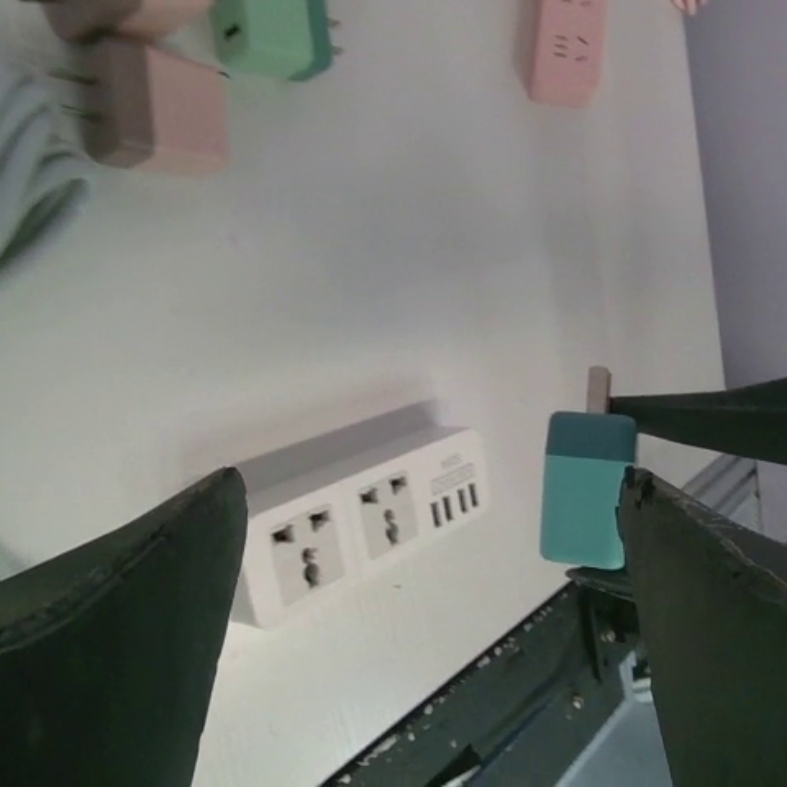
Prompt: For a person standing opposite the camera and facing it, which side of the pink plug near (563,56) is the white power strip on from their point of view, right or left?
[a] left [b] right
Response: b

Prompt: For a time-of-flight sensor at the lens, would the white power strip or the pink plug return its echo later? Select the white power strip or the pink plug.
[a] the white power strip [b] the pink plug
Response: b

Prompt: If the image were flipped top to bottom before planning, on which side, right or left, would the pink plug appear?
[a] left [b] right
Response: b

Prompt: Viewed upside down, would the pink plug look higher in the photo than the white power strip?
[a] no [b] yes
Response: a

